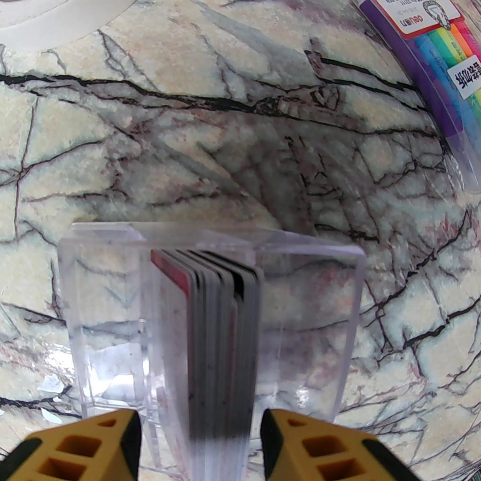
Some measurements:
### What move in the gripper's own frame would carry the fingertips to the credit cards at <214, 329>?
To get to the credit cards at <214, 329>: 0 mm right, 30 mm up and 2 mm forward.

